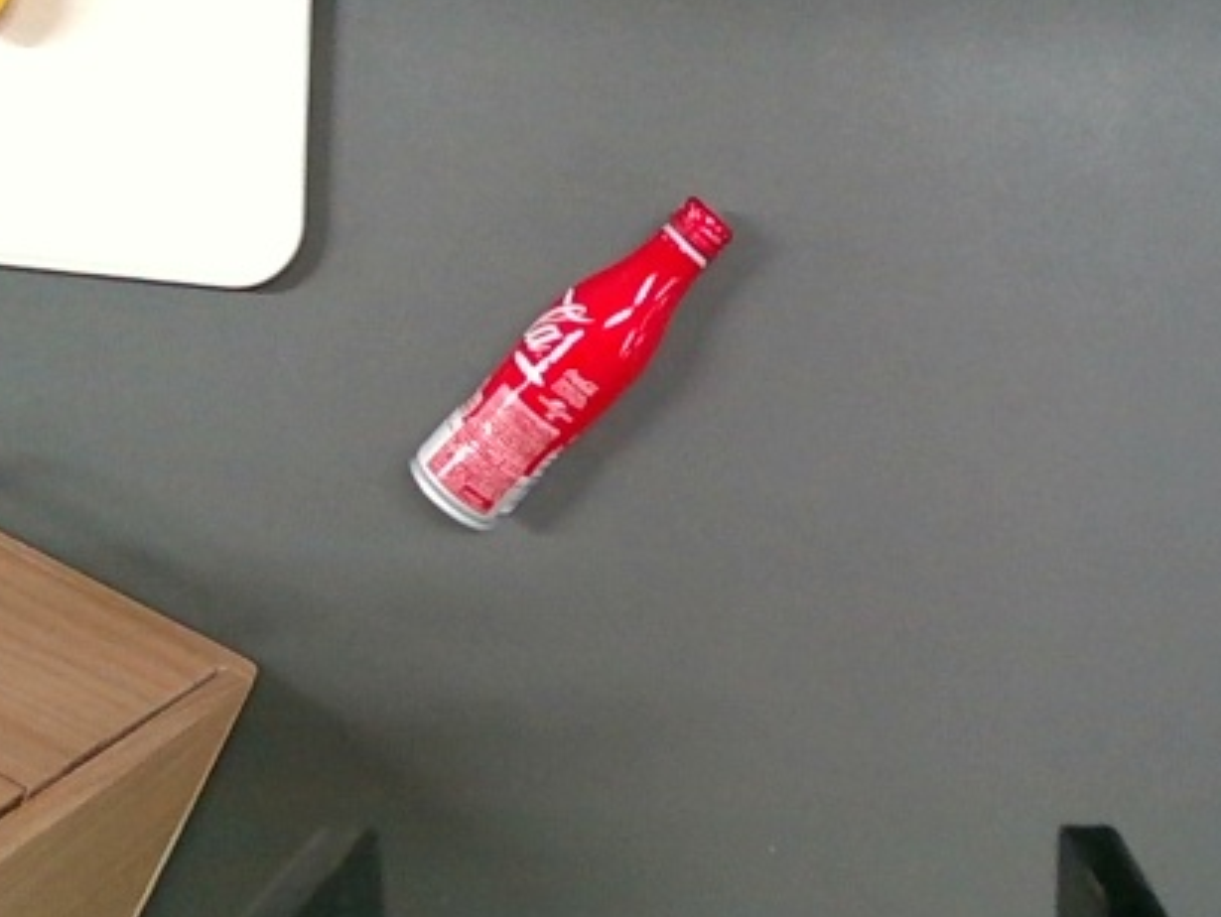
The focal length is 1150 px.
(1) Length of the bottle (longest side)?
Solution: 184 mm
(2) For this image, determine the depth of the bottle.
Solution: 522 mm
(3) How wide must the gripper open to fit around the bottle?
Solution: 52 mm
